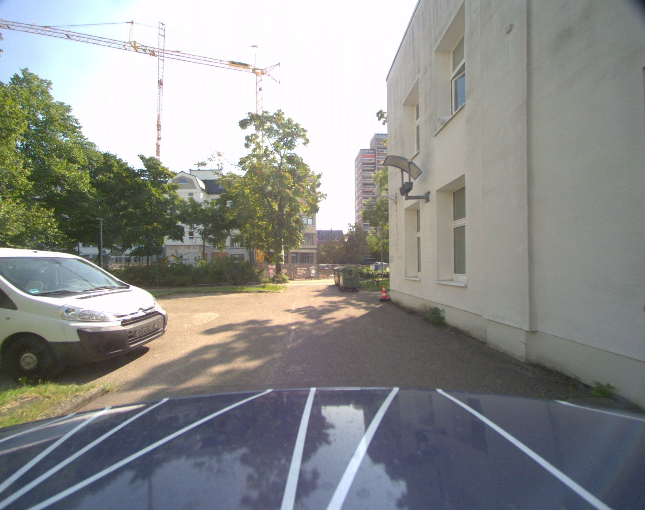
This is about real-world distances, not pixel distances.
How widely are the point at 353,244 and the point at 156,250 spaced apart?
54.0m

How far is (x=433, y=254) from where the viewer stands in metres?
6.17

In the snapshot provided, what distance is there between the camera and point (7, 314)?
2.99 m

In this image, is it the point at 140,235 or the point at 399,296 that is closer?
the point at 399,296

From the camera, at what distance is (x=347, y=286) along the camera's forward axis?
13011 mm

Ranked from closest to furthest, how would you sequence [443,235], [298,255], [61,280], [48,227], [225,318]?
1. [61,280]
2. [443,235]
3. [225,318]
4. [48,227]
5. [298,255]

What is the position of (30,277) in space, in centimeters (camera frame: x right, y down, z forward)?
(-444, 34, 356)

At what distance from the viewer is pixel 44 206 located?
46.9 ft

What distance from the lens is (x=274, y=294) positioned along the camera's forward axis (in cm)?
1305

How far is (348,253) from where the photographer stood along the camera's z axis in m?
61.0

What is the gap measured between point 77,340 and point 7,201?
12695 mm

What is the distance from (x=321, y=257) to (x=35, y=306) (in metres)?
67.9

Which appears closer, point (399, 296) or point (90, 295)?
point (90, 295)

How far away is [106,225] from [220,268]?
7796 mm

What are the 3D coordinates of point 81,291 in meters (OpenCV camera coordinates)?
(-4.06, 0.62, 3.97)

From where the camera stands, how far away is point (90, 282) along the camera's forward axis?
445 cm

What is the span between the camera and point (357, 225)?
204ft

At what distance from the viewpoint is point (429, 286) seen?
6.33 metres

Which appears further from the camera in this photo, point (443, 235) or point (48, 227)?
point (48, 227)

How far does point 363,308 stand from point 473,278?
17.5ft

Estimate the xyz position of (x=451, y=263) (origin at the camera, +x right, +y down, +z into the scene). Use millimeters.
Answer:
(3160, 216, 6095)

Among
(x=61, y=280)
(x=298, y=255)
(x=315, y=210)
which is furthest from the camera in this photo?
(x=298, y=255)

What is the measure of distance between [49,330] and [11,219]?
12.2 meters
